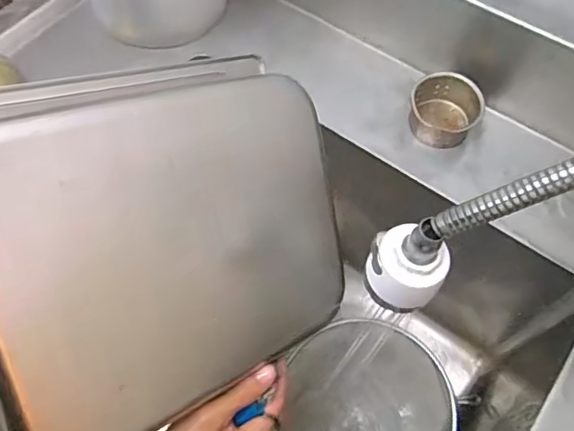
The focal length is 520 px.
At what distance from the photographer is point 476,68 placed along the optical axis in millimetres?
565

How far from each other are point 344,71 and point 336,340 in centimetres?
38.9

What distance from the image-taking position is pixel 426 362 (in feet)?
2.37

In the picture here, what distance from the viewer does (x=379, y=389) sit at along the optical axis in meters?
0.73

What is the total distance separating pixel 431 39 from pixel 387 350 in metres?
0.43

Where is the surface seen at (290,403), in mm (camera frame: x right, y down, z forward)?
(5, 272, 751)

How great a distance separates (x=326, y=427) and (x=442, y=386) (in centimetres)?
16.9

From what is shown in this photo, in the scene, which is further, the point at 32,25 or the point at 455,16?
the point at 32,25

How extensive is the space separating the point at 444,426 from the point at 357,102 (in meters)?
0.43

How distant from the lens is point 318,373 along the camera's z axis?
76.2 centimetres

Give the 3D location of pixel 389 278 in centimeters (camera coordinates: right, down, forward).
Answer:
(6.3, 3.8, 31.8)

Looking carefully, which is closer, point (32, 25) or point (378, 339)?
point (32, 25)

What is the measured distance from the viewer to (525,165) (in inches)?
20.94

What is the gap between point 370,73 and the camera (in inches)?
23.94

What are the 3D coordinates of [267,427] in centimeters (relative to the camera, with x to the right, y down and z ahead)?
(-1.5, 15.9, 38.9)

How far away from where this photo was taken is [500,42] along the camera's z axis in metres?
0.53

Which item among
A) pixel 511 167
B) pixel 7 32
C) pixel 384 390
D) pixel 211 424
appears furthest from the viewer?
pixel 384 390

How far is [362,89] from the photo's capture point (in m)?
0.61

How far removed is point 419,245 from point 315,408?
1.684ft

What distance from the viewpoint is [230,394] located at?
38.3cm

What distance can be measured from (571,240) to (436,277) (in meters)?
0.27

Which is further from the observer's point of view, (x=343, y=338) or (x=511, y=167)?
(x=343, y=338)

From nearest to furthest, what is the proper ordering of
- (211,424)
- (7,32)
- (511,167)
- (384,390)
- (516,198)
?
(516,198) → (211,424) → (511,167) → (7,32) → (384,390)
